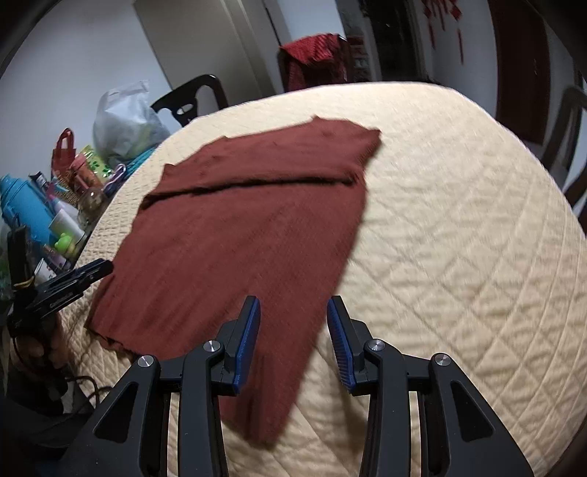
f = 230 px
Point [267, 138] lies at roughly 34 cm from the camera.
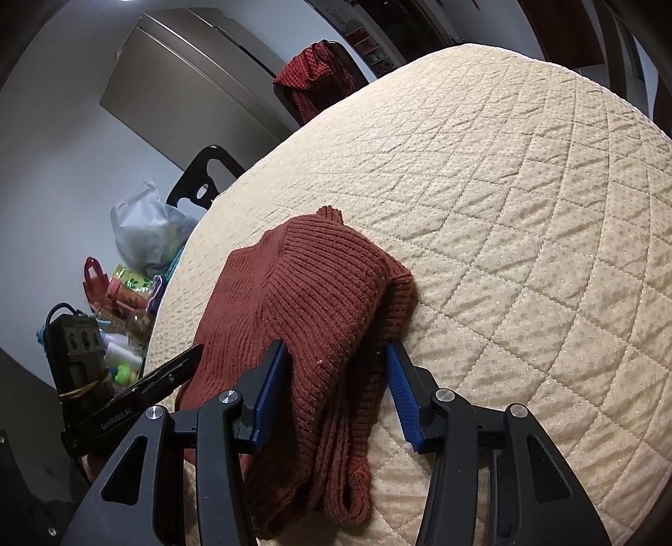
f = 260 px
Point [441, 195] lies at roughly 15 cm from the camera.
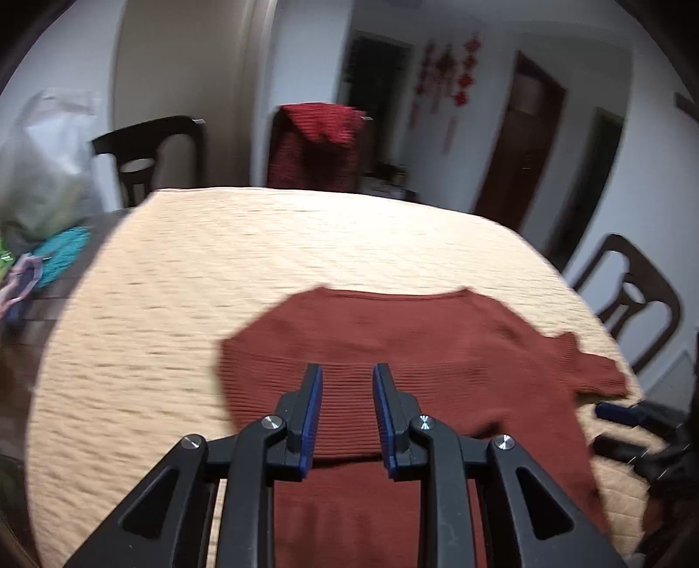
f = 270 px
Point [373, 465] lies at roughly 16 cm from the camera.
